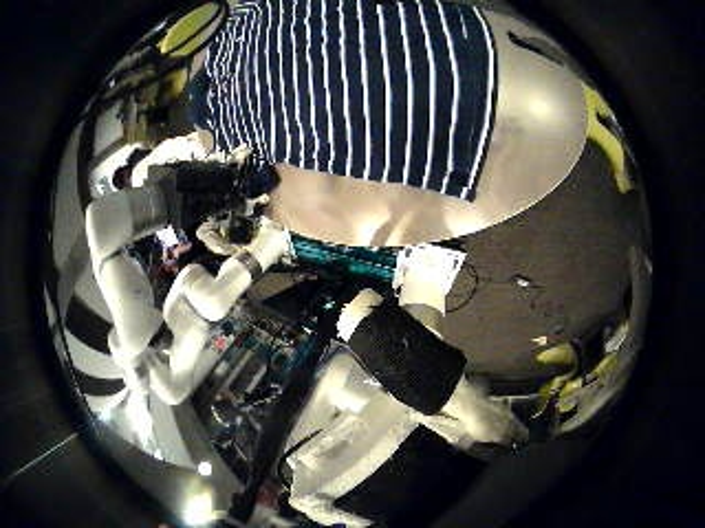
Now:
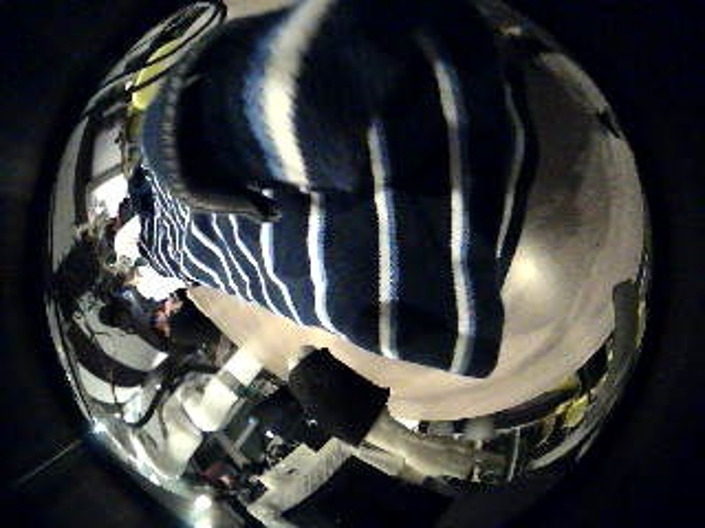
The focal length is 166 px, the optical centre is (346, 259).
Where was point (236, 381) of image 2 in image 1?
[254, 260]
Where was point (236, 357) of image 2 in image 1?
[256, 239]
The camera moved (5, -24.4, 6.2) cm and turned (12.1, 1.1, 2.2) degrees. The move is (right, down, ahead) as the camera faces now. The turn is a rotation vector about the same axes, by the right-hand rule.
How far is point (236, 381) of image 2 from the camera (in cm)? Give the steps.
In image 1: (254, 260)
Lens distortion: too large to triangulate
Depth by eye ≈ 34.1 cm
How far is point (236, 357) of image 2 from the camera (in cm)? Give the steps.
In image 1: (256, 239)
Lens distortion: too large to triangulate
Depth by eye ≈ 39.1 cm
